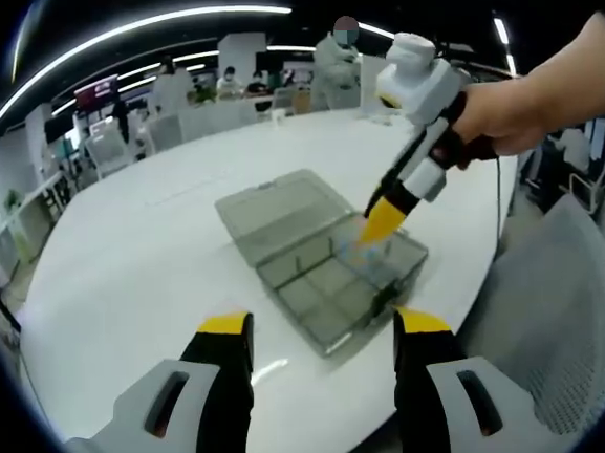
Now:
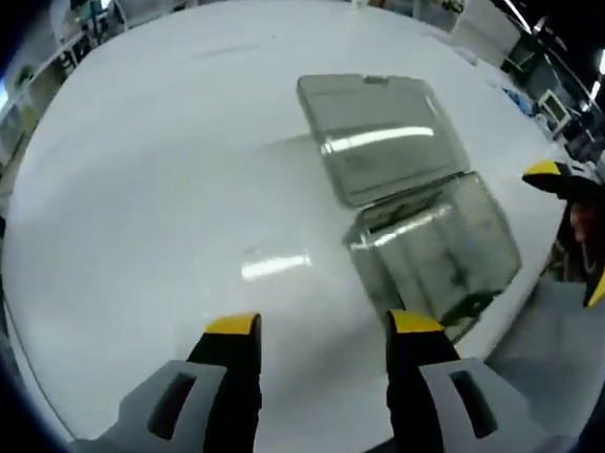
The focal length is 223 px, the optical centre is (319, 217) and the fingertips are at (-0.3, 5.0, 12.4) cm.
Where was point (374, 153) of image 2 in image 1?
[271, 231]
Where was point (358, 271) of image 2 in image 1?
[281, 312]
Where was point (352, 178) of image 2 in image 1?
[256, 253]
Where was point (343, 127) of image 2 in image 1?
[248, 222]
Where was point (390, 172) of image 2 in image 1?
[287, 239]
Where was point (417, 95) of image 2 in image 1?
[302, 181]
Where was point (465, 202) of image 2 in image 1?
[354, 234]
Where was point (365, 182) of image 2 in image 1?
[266, 250]
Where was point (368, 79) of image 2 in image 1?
[261, 186]
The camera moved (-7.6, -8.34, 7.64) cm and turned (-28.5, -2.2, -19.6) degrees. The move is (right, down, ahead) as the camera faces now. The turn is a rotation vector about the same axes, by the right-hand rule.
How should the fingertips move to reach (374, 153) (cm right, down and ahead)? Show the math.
Same point in image 1: (271, 231)
Lens distortion: small
With the camera's turn undone = (271, 231) rotated by (28.5, 2.2, 19.6) degrees = (293, 98)
Disparity in x = 293 - 374 = -81 px
Pixels from centre = 293 - 319 = -26 px
Depth = (focal length * move right - pixels from centre * move ahead) / disparity = (223 * (-7.6) - (-26) * 7.64) / (-81) = (-1694.8 - (-198.64)) / (-81) = -1496.16 / (-81) = 18.5 cm
Right of the camera ≈ 4.8 cm
Down from the camera ≈ -5.5 cm
Offset = (right, down, depth) - fingertips = (4.8, -5.5, 18.5) - (-0.3, 5.0, 12.4) = (5.1, -10.5, 6.1) cm
If I closed now, would that point be between the fingertips? no
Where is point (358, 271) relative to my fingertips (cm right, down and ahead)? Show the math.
Same point in image 1: (281, 312)
Lens distortion: small
With the camera's turn undone = (281, 312) rotated by (28.5, 2.2, 19.6) degrees = (283, 182)
Disparity in y = 182 - 271 = -89 px
Pixels from centre = 182 - 217 = -35 px
Depth = (focal length * move down - pixels from centre * move ahead) / disparity = (223 * (-8.34) - (-35) * 7.64) / (-89) = (-1859.82 - (-267.4)) / (-89) = -1592.42 / (-89) = 17.9 cm
Right of the camera = (x - centre x) * depth / focal length = (358 - 319) * 17.9 / 223 = 3.1 cm
Down from the camera = (y - centre y) * depth / focal length = (271 - 217) * 17.9 / 223 = 4.3 cm
Offset = (right, down, depth) - fingertips = (3.1, 4.3, 17.9) - (-0.3, 5.0, 12.4) = (3.4, -0.7, 5.5) cm
If I closed now, would that point be between the fingertips? no
